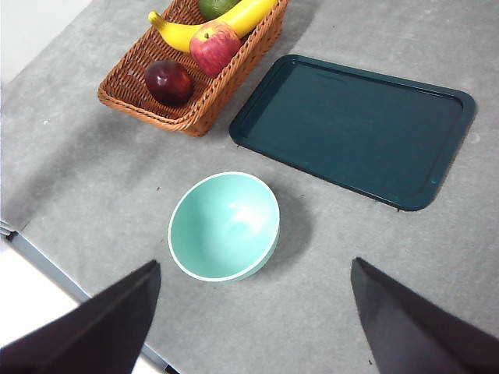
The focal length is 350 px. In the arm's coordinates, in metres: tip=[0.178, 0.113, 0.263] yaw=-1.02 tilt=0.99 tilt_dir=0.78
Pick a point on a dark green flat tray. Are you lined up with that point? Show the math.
Dark green flat tray: pixel (355, 128)
Going straight down, the gripper lands at: (340, 360)
Gap right in the image ≈ 0.050 m
Gap up in the image ≈ 0.251 m
Image right, in the arm's axes = (cos(yaw), sin(yaw)) = (cos(-1.02), sin(-1.02)) = (0.523, -0.852)
Image up, in the arm's axes = (-sin(yaw), cos(yaw)) = (0.852, 0.523)
Move = gap right × image right + gap up × image up = 0.050 × (0.523, -0.852) + 0.251 × (0.852, 0.523) = (0.240, 0.089) m
Goal = tip + move = (0.178, 0.113) + (0.240, 0.089) = (0.418, 0.202) m
Length of the move = √(0.240² + 0.089²) = 0.256 m
Lined up (within 0.02 m)? 0.256 ≥ 0.02, so no
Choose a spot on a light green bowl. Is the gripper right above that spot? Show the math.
Light green bowl: pixel (224, 226)
Going straight down, the gripper lands at: (340, 360)
Gap right in the image ≈ -0.116 m
Gap up in the image ≈ 0.144 m
Image right, in the arm's axes = (cos(yaw), sin(yaw)) = (cos(-1.02), sin(-1.02)) = (0.523, -0.852)
Image up, in the arm's axes = (-sin(yaw), cos(yaw)) = (0.852, 0.523)
Move = gap right × image right + gap up × image up = -0.116 × (0.523, -0.852) + 0.144 × (0.852, 0.523) = (0.062, 0.174) m
Goal = tip + move = (0.178, 0.113) + (0.062, 0.174) = (0.240, 0.287) m
Length of the move = √(0.062² + 0.174²) = 0.185 m
Lined up (within 0.02 m)? 0.185 ≥ 0.02, so no
